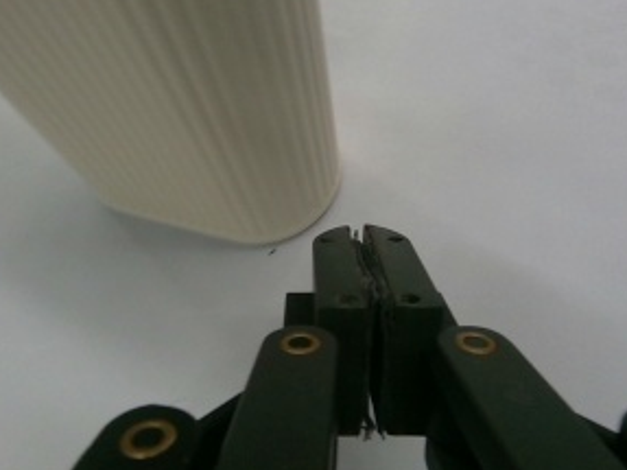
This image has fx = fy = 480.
Camera-to-point at x=614, y=186 range? I need it in cm. A rough figure will do. Leave out the unit. 15
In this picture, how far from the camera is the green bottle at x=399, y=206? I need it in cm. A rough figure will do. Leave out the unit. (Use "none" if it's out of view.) none
Find the ribbed cream bottle. Give the pixel, then the depth in cm. (Use "none" if it's out of view.) x=182, y=97, 11 centimeters
